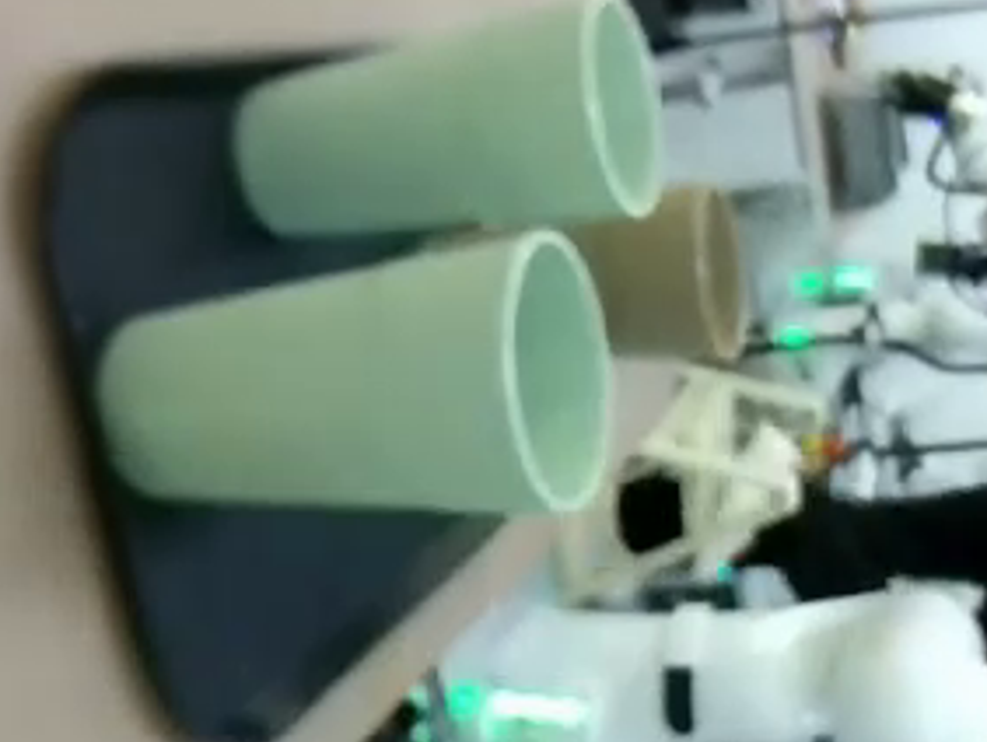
the green cup at 505,120 width, estimated: 3 inches
length estimate for the green cup at 505,120: 7 inches
range to the brown cup at 670,267: 23 inches
camera range to the green cup at 505,120: 18 inches
